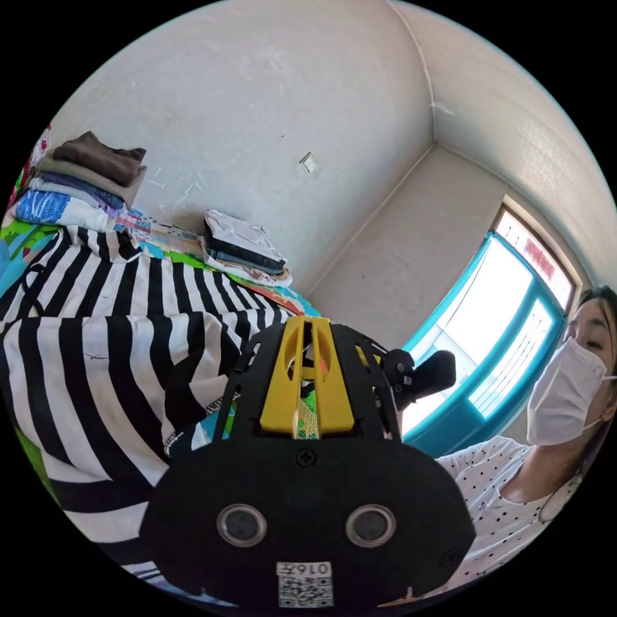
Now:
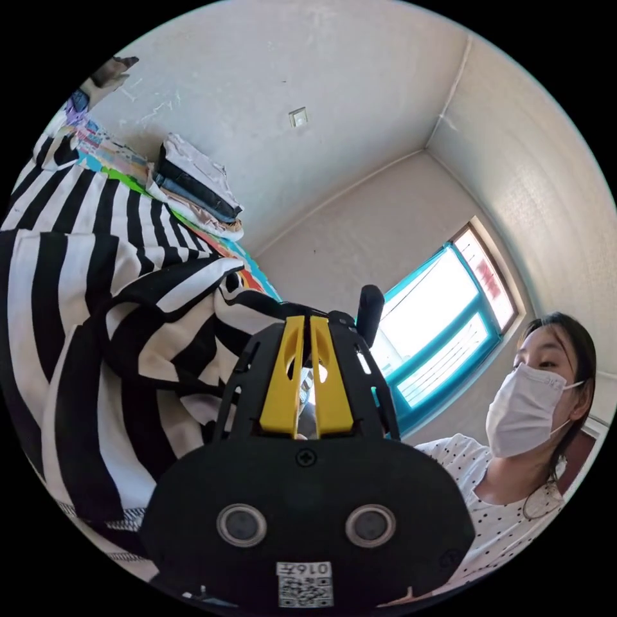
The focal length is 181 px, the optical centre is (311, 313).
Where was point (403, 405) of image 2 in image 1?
[476, 416]
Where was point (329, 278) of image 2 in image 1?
[382, 299]
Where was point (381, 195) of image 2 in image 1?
[411, 205]
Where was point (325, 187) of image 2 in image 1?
[357, 214]
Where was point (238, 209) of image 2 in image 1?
[282, 262]
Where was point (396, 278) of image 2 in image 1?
[448, 284]
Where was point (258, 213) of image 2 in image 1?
[303, 255]
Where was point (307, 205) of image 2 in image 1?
[346, 235]
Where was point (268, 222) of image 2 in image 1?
[314, 260]
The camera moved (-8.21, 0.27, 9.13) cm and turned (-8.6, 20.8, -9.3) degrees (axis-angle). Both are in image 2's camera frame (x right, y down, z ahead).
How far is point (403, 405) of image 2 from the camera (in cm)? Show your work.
Match in image 1: (476, 416)
Lens distortion: too large to triangulate
Depth by eye ≈ 184.6 cm
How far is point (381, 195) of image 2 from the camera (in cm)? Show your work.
Match in image 1: (411, 205)
Lens distortion: too large to triangulate
Depth by eye ≈ 170.1 cm
